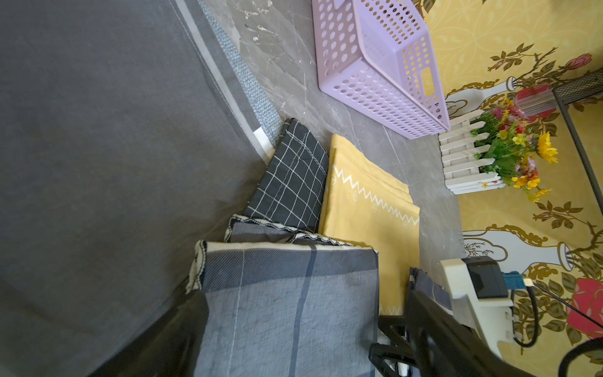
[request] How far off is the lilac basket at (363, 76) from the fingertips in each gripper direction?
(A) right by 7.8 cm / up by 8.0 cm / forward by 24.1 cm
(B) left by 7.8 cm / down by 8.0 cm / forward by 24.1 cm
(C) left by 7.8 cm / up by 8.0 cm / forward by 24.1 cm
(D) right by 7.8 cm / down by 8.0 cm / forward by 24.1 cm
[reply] A
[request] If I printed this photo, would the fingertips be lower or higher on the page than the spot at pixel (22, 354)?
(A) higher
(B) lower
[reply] A
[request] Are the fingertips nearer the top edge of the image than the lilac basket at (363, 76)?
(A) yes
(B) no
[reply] B
